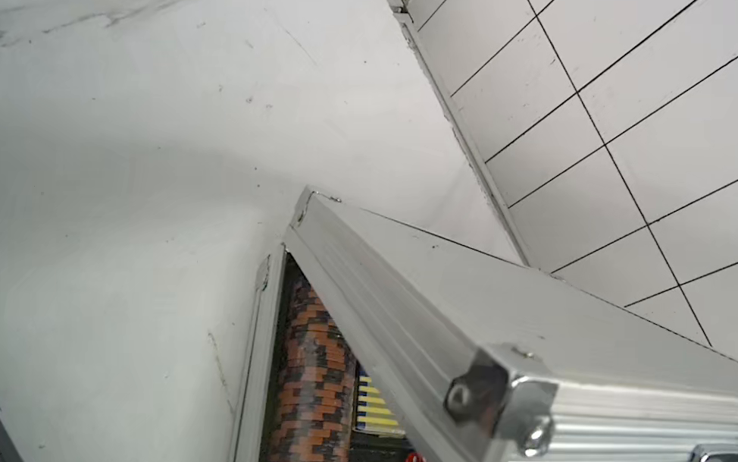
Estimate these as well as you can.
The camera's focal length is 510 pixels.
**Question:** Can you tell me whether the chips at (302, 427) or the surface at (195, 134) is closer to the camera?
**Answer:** the chips at (302, 427)

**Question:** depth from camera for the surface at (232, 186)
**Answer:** 33.1 centimetres

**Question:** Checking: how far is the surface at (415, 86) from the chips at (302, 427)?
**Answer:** 31.9 centimetres

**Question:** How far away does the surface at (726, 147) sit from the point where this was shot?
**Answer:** 36.7 centimetres

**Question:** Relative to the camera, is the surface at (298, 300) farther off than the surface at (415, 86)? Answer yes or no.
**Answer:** no

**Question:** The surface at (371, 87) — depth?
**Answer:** 43.7 centimetres

